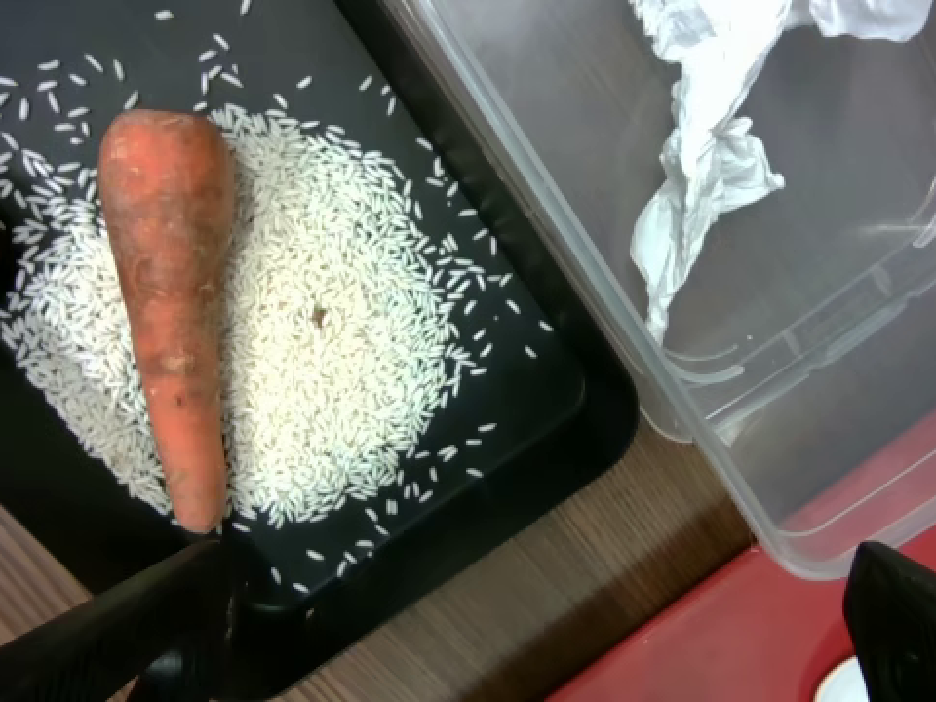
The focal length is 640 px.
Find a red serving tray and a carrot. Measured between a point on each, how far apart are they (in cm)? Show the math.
Red serving tray: at (745, 642), depth ≈ 29.3 cm
Carrot: at (164, 162), depth ≈ 18.4 cm
Difference across the image ≈ 28.0 cm
Depth difference = 29.3 − 18.4 = 10.9 cm
Straight-line distance = √(difference across the image² + depth difference²) = √(28.0² + 10.9²) = 30.0 cm
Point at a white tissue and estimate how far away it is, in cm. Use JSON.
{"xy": [714, 36], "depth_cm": 20.3}
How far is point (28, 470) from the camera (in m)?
0.219
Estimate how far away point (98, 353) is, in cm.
22.5
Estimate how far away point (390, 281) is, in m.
0.235
